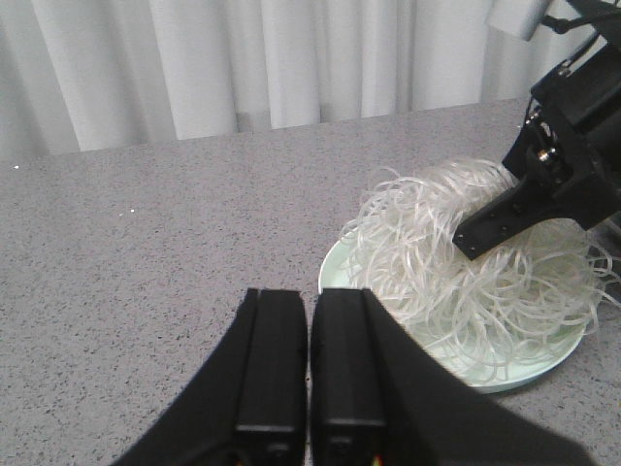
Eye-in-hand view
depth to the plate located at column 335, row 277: 37.5 centimeters.
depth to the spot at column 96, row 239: 46.5 centimeters.
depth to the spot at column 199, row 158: 60.3 centimeters.
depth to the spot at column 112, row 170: 59.4 centimeters.
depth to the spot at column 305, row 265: 40.6 centimeters.
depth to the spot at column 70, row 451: 27.9 centimeters.
